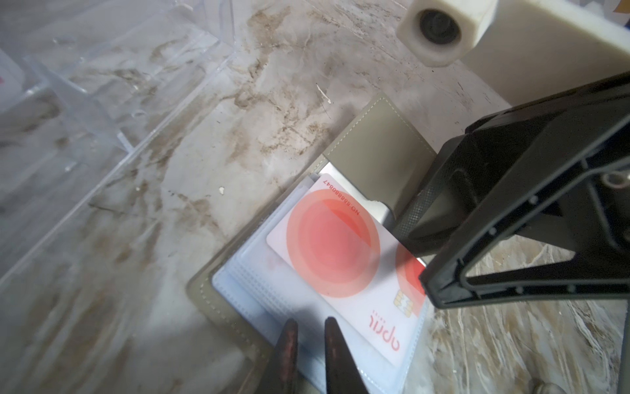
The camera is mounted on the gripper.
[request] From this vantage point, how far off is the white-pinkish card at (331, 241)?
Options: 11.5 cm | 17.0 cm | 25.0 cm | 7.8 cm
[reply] 11.5 cm
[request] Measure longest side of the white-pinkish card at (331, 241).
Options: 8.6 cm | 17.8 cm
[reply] 8.6 cm
